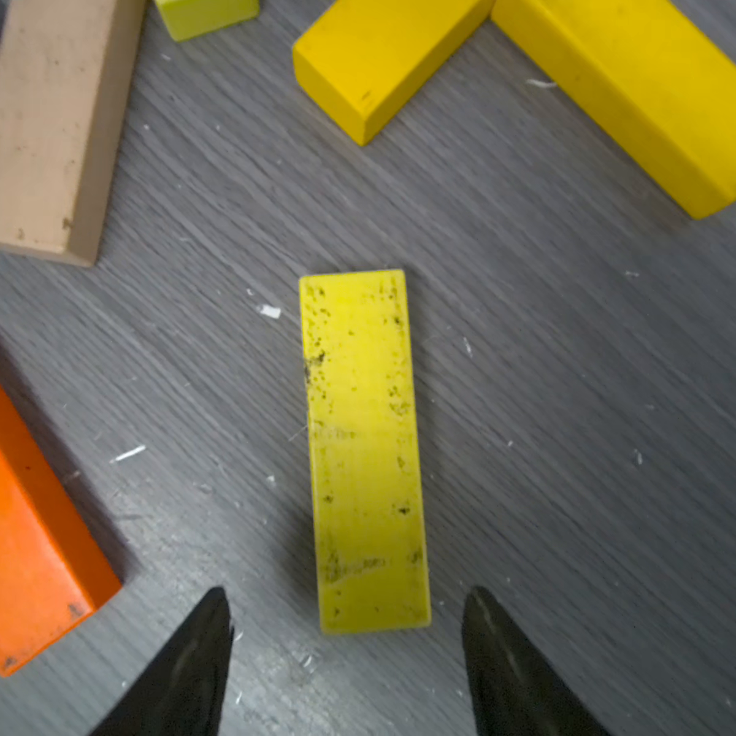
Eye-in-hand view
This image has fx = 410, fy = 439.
Where along the depth axis is the deep-yellow block located at column 374, row 47, counting from the camera in cm? Answer in a sentence. -> The depth is 11.6 centimetres.
will need to grip the lime-yellow block located at column 358, row 361, how wide is it
(Unit: cm) Answer in a sentence. -> My estimate is 2.8 centimetres.
Depth reading at the lime-yellow block located at column 358, row 361 in cm? Answer in a sentence. -> The camera is 11.1 centimetres from the lime-yellow block located at column 358, row 361.
